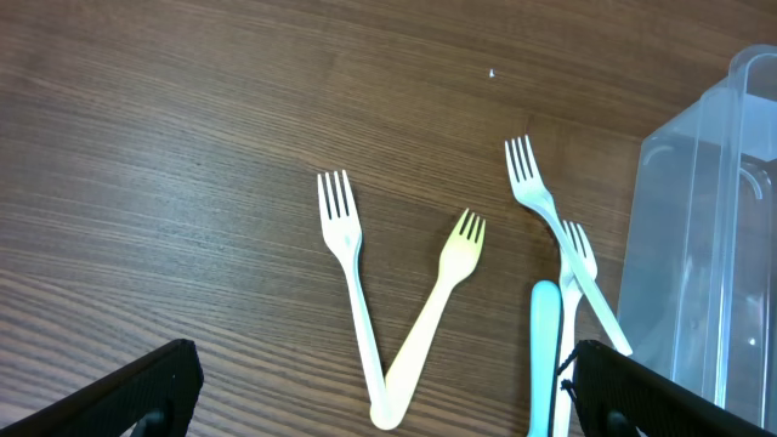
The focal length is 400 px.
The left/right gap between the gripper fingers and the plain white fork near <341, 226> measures 3.3 centimetres left.
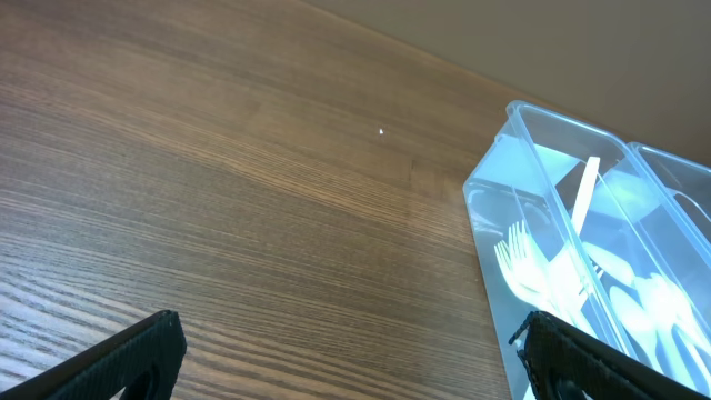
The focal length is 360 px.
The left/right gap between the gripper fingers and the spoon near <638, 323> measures 25.5 centimetres right.
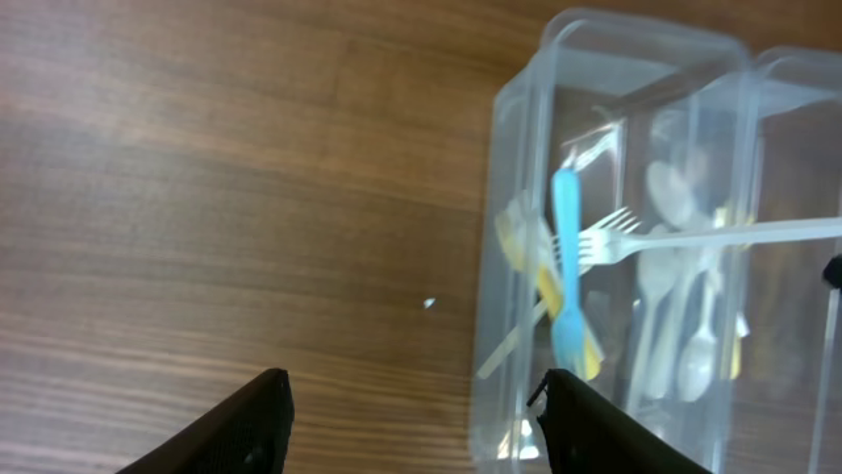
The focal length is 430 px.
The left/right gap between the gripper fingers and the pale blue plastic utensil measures 11.8 centimetres right.
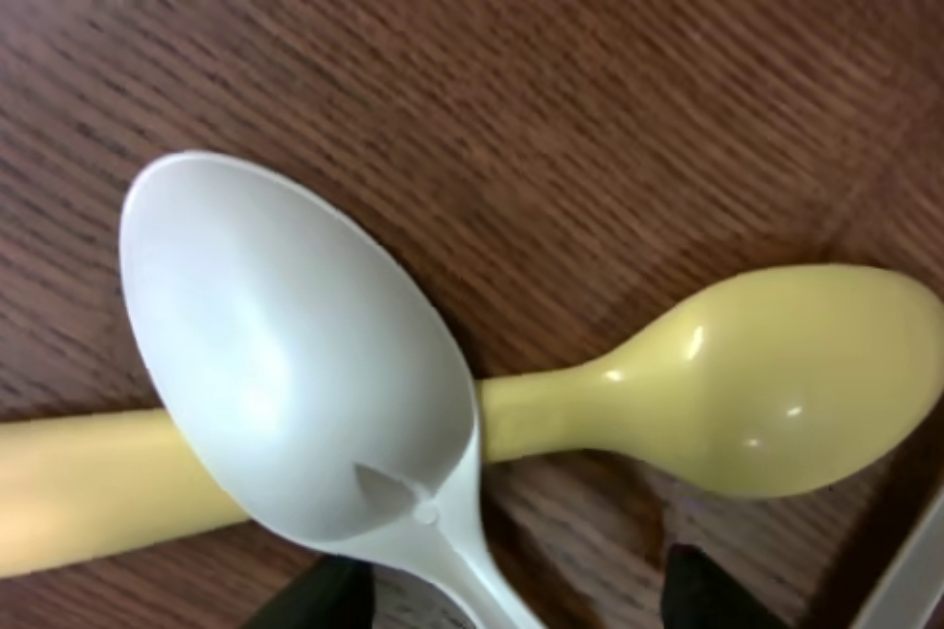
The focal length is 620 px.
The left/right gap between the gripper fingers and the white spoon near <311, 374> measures 2.5 centimetres left.
